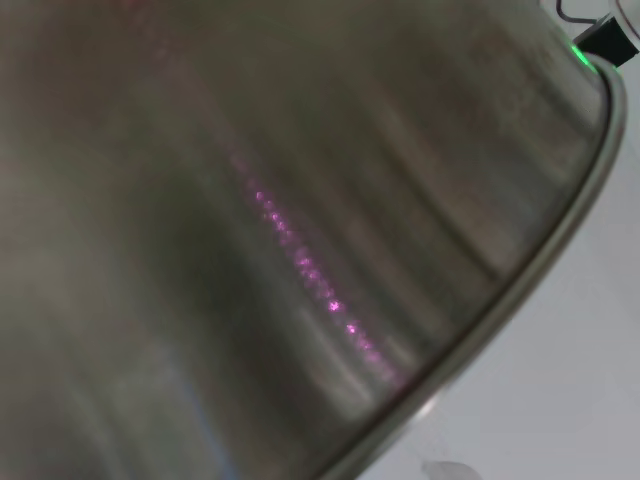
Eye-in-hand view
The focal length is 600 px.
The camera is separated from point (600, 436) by 0.426m.
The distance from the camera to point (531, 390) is 0.441m.
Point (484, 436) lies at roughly 0.427m from the camera.
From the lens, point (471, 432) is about 0.428m away.
